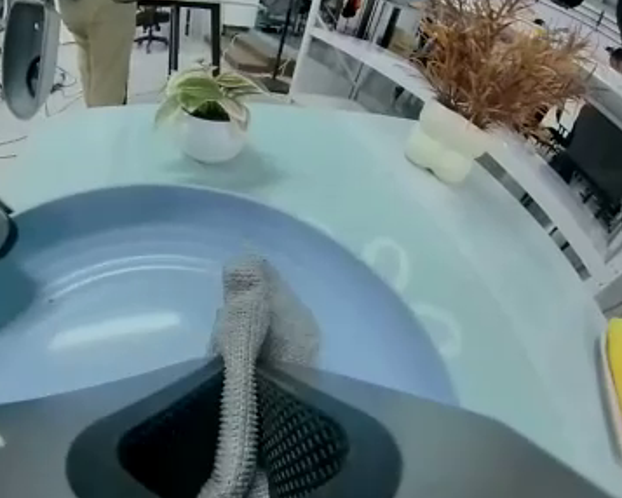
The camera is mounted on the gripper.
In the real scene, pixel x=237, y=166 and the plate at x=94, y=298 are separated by 15.3 cm, point to point.
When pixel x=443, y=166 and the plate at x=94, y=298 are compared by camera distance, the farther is pixel x=443, y=166.
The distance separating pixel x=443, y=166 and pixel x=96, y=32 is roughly 113.1 cm.
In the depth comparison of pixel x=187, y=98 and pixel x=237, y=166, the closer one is pixel x=187, y=98.
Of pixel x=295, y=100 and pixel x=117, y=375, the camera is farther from pixel x=295, y=100.
